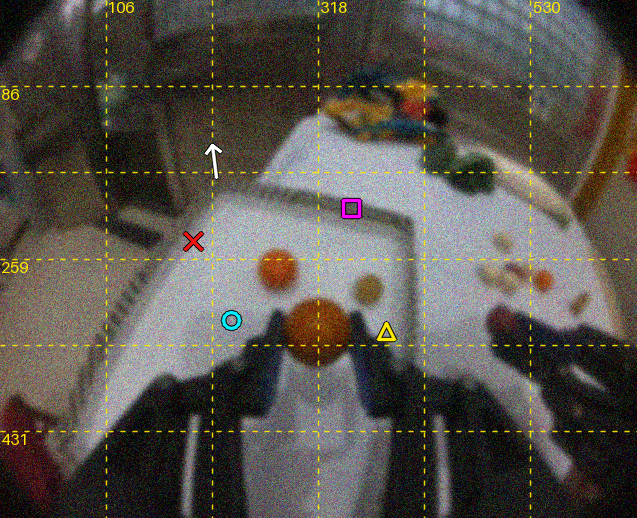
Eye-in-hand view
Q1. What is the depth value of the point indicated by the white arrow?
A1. 823 mm

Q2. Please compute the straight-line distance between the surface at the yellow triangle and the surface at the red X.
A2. 212 mm

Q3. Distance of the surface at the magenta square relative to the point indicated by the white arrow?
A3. 817 mm

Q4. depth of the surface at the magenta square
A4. 254 mm

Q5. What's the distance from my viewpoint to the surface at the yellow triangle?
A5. 196 mm

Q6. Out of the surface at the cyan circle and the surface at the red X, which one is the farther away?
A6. The surface at the red X

